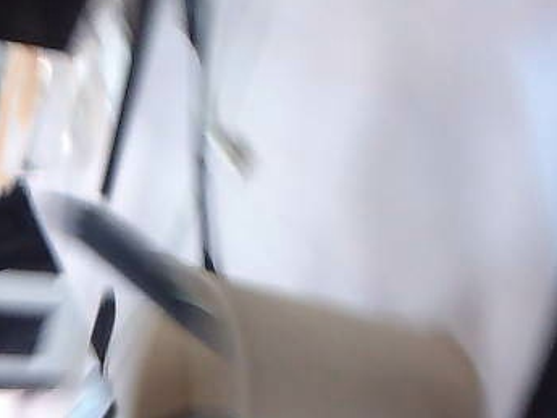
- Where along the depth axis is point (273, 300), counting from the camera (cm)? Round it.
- Point (273, 300) sits about 21 cm away.
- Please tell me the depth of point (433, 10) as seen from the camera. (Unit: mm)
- Approximately 268 mm.
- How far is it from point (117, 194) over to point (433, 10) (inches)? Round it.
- approx 16 in
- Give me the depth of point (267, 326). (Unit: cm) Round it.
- Somewhere near 20 cm.
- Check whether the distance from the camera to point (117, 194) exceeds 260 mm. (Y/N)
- Y.
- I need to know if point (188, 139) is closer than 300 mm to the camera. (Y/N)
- N.
